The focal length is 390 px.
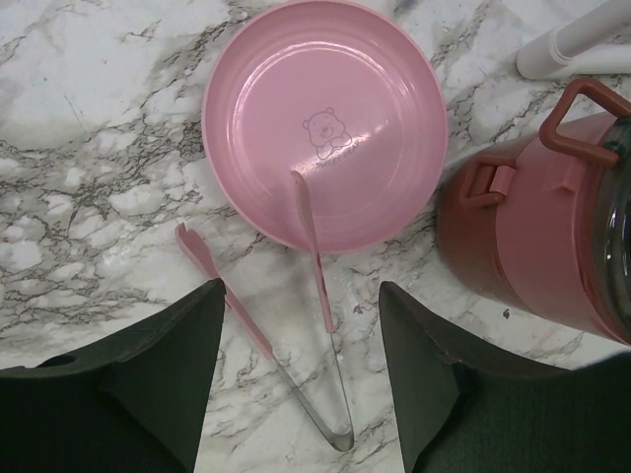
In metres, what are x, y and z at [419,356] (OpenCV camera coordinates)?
(0.024, 0.027, 0.092)

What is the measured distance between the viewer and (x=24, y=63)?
0.282 meters

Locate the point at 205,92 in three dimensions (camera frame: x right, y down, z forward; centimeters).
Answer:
(-8.3, -11.0, 28.3)

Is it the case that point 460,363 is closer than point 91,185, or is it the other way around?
point 460,363

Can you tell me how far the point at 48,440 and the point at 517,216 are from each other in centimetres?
24.5

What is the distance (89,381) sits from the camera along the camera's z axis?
0.061m

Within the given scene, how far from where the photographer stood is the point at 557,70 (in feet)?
1.102

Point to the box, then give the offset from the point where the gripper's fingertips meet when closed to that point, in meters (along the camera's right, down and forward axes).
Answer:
(532, 246), offset (0.132, -0.016, 0.076)

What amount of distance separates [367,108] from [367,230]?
0.344 feet

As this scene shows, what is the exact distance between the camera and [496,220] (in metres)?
0.255

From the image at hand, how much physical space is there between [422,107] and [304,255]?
0.537 ft

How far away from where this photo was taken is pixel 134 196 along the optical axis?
0.993ft

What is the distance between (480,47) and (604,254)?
0.256 metres

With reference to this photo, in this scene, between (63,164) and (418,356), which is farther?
(63,164)

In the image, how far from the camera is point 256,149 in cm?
31.5

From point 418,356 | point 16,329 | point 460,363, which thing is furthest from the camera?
point 16,329

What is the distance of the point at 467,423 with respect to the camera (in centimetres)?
6.3

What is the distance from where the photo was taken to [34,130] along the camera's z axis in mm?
286
